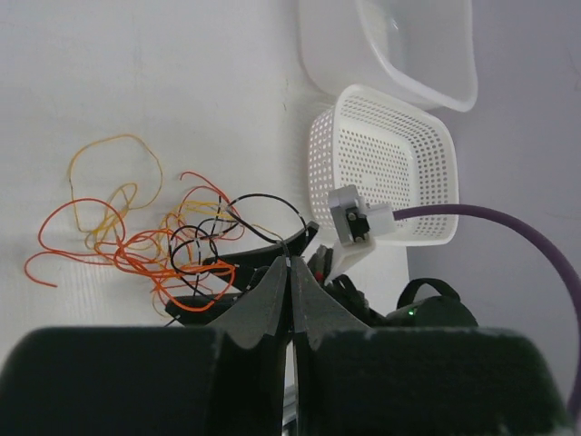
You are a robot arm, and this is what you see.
Determine the distance from the spot at pixel x=17, y=310 to the spot at pixel x=197, y=221. [centimetres] Answer: 19.7 cm
Determine the distance from the spot at pixel x=257, y=23 to the spot at pixel x=553, y=74. [centimetres] Answer: 49.9 cm
Determine the distance from the spot at pixel x=222, y=301 to the spot at pixel x=103, y=204. [centimetres] Answer: 19.2 cm
Which is nearer to the camera, would you say: the spot at pixel x=197, y=221 or the spot at pixel x=553, y=74? Answer: The spot at pixel x=197, y=221
Between the spot at pixel x=17, y=310 and the spot at pixel x=346, y=212, which is nearer the lens? Answer: The spot at pixel x=346, y=212
